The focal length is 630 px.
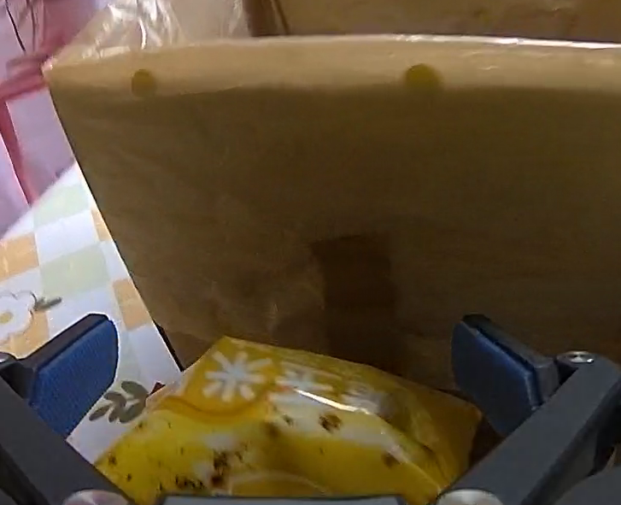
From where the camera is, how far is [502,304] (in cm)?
21.7

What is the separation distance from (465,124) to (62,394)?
0.408ft

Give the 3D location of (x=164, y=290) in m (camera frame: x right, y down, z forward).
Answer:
(-0.064, 0.017, 0.276)

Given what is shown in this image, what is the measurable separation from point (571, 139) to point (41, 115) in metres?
1.10

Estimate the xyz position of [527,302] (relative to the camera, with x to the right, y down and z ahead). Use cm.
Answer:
(7.5, 1.9, 21.3)

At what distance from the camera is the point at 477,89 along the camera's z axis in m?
0.16

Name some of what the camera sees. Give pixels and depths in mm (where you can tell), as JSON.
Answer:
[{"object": "cardboard box", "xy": [474, 148], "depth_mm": 176}, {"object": "yellow snack bag", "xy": [286, 430]}]

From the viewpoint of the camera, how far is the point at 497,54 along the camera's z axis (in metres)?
0.15

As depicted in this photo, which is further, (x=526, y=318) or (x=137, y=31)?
(x=137, y=31)

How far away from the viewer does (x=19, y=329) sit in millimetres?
399

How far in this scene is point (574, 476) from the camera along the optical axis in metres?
0.07

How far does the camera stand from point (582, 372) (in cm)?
8.8

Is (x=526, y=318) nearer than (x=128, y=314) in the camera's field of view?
Yes

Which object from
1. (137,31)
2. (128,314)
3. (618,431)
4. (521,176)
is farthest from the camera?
(128,314)

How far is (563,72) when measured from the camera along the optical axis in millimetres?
152

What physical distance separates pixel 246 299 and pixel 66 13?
3.255 feet

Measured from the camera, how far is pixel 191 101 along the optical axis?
0.19 metres

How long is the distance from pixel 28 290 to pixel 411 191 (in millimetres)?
334
